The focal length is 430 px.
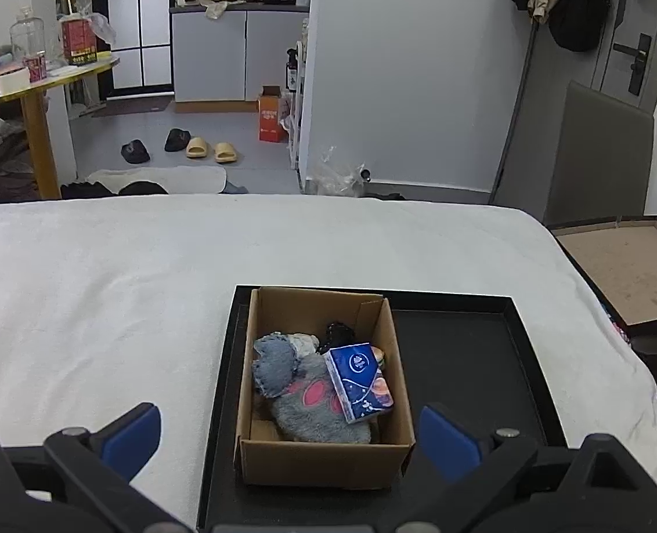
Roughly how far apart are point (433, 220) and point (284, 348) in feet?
1.753

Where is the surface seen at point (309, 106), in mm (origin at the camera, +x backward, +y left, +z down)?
(-1688, 68, -656)

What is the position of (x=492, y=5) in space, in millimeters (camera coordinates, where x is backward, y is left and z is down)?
(-1431, -678, -1064)

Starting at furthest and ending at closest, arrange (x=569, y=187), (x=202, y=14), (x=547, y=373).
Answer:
(x=202, y=14)
(x=569, y=187)
(x=547, y=373)

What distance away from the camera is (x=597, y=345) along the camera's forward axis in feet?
1.950

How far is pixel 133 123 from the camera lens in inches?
97.91

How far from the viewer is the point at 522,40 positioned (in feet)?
4.975

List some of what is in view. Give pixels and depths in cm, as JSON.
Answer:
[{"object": "white-sheeted bed", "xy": [65, 296], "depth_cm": 57.8}]

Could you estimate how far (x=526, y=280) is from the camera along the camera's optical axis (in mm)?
722

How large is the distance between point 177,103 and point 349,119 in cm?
153.0

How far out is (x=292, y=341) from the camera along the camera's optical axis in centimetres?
49.0

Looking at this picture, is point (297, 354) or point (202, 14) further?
point (202, 14)

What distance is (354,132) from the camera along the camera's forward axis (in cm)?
174.2

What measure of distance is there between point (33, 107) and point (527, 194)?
6.050 ft

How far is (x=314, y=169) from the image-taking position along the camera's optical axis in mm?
1795

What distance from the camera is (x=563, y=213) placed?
960mm

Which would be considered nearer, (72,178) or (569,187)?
(569,187)

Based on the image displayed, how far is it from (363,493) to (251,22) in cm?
269.8
